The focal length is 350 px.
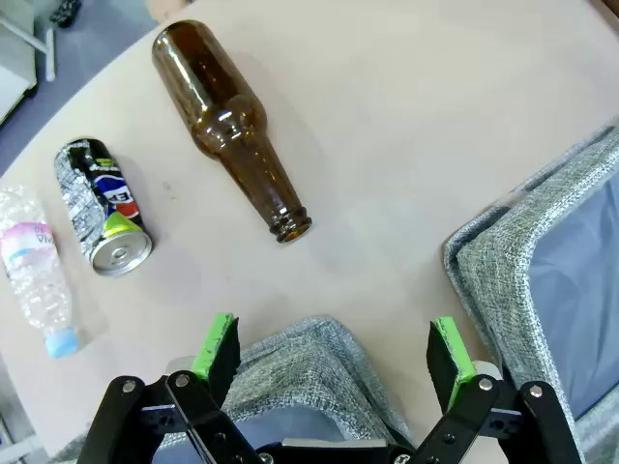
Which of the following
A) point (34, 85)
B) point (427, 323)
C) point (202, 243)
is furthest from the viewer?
point (34, 85)

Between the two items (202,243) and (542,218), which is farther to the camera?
(202,243)

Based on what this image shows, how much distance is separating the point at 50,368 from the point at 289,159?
31.9 cm

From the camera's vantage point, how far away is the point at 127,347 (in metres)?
0.260

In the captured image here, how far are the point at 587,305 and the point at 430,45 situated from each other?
23.5 centimetres

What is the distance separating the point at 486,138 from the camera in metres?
0.229

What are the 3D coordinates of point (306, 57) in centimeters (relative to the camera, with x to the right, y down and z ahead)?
(-0.3, -14.4, 25.7)

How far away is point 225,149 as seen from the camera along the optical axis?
21.6cm

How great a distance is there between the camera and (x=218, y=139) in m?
0.216

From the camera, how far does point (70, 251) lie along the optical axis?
28.0cm

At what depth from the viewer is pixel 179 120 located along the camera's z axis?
27.1 centimetres

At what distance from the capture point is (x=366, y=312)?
233 millimetres

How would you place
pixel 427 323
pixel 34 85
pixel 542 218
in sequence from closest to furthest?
pixel 542 218 → pixel 427 323 → pixel 34 85

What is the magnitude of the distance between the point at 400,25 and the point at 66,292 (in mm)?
380

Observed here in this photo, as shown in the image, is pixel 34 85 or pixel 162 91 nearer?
pixel 162 91

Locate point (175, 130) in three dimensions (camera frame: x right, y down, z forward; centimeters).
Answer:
(-11.2, -9.0, 27.0)

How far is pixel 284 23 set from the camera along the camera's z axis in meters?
0.263

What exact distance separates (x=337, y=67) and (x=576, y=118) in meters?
0.204

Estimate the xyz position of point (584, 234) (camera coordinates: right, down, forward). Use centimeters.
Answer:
(20.3, -0.2, 20.3)

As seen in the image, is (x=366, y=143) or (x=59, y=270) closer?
(x=366, y=143)

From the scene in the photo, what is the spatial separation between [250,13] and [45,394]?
1.442ft

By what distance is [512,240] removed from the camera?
0.438ft

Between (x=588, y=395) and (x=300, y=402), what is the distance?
23.4 centimetres
